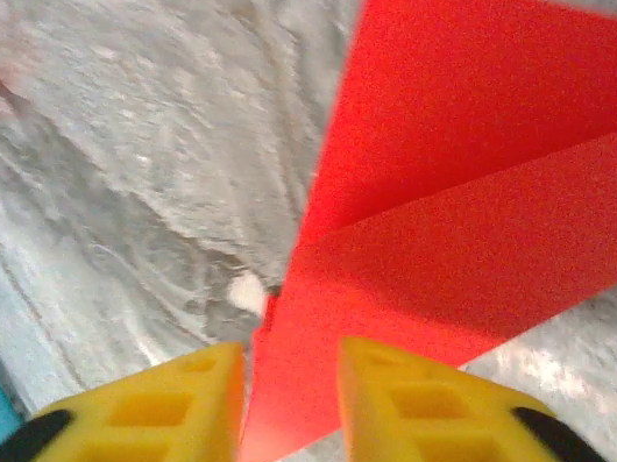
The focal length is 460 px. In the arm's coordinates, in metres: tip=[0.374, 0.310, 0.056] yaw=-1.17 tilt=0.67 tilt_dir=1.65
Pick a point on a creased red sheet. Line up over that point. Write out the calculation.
Creased red sheet: at (484, 197)
Where the gripper would land: (355, 309)
Error right in the image ~ 0.028 m
Error up in the image ~ 0.032 m
Image right, in the arm's axes = (cos(yaw), sin(yaw)) = (cos(-1.17), sin(-1.17)) = (0.390, -0.921)
Image up, in the arm's axes = (-sin(yaw), cos(yaw)) = (0.921, 0.390)
Move = error right * image right + error up * image up = 0.028 * (0.390, -0.921) + 0.032 * (0.921, 0.390) = (0.040, -0.013) m
Goal = tip + move = (0.374, 0.310) + (0.040, -0.013) = (0.414, 0.297) m
Length of the move = sqrt(0.040**2 + (-0.013)**2) = 0.042 m
Lined up before the move (within 0.02 m)? 0.042 >= 0.02, so no
